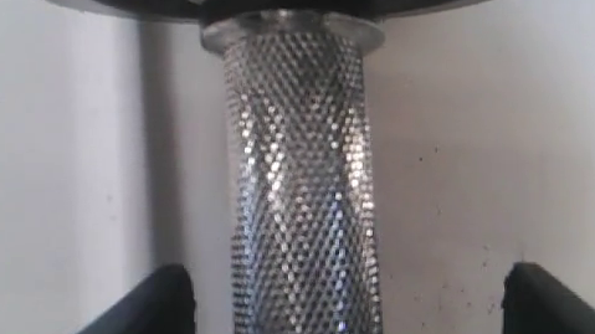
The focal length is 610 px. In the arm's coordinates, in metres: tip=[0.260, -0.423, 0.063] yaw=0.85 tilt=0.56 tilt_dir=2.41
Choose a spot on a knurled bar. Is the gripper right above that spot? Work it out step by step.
Knurled bar: at (299, 248)
Going straight down, the gripper lands at: (349, 308)
Offset right in the image ≈ -0.008 m
Offset up in the image ≈ 0.011 m
Image right, in the arm's axes = (cos(yaw), sin(yaw)) = (cos(0.85), sin(0.85)) = (0.660, 0.751)
Image up, in the arm's axes = (-sin(yaw), cos(yaw)) = (-0.751, 0.660)
Move = offset right × image right + offset up × image up = -0.008 × (0.660, 0.751) + 0.011 × (-0.751, 0.660) = (-0.014, 0.001) m
Target = tip + move = (0.260, -0.423) + (-0.014, 0.001) = (0.246, -0.422) m
Distance to move = √((-0.014)² + 0.001²) = 0.014 m
Lined up (within 0.02 m)? 0.014 < 0.02, so yes
